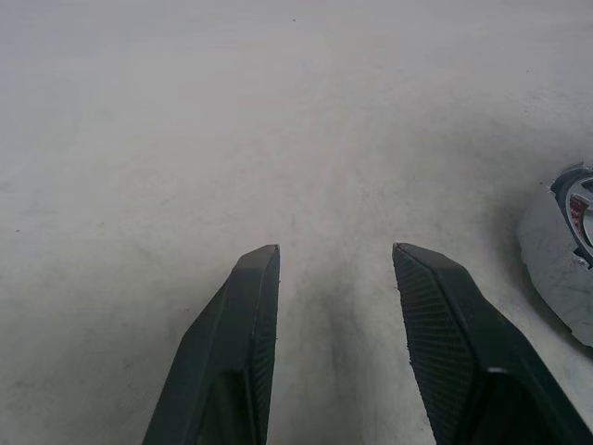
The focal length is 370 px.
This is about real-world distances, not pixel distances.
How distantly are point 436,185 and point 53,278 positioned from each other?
6.16 inches

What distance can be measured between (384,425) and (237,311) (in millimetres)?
57

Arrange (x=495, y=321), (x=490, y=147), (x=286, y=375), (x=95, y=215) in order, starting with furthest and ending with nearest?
(x=490, y=147) → (x=95, y=215) → (x=286, y=375) → (x=495, y=321)

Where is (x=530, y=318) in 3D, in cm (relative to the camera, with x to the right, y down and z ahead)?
(8.1, 3.4, 12.3)

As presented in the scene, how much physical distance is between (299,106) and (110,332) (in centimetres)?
14.5

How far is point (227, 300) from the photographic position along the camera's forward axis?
7.2 cm

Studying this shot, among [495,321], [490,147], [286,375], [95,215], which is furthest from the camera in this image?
[490,147]

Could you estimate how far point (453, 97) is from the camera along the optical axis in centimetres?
21.8

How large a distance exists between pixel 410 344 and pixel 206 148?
12.5 centimetres

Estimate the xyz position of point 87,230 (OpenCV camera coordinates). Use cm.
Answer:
(-7.8, 0.3, 13.4)

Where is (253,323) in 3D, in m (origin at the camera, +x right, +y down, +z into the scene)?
(-0.008, 0.019, 0.066)

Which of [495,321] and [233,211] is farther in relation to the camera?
[233,211]

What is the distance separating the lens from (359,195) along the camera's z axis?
0.16 m

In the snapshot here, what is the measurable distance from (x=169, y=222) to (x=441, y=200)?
0.12 metres

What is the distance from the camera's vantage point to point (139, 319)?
0.11m

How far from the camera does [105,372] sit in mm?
99

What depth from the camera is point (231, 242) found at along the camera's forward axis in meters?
0.14

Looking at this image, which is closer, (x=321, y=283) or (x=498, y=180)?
(x=321, y=283)

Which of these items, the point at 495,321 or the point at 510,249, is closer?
the point at 495,321

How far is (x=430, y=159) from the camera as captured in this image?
17.6 centimetres

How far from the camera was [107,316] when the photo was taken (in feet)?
0.37

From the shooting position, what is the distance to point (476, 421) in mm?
63

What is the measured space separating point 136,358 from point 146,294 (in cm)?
2.2
